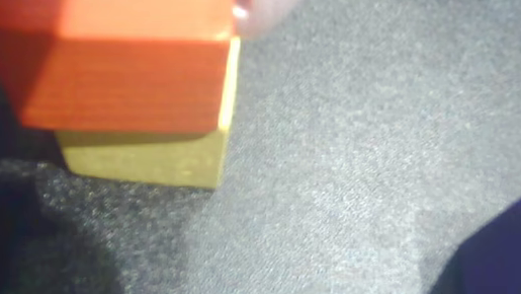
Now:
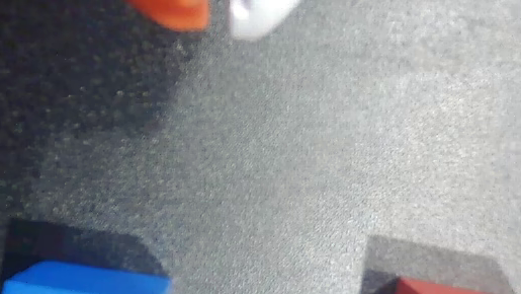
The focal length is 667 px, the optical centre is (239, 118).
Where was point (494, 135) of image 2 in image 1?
out of view
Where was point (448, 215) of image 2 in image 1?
out of view
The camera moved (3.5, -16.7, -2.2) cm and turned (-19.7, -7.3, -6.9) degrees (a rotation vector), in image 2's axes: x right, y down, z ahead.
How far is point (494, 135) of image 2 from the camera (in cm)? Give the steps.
In image 1: out of view, so can't triangulate
Estimated depth ≈ 16.1 cm
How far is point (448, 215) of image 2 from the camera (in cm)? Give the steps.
In image 1: out of view, so can't triangulate
Estimated depth ≈ 15.9 cm
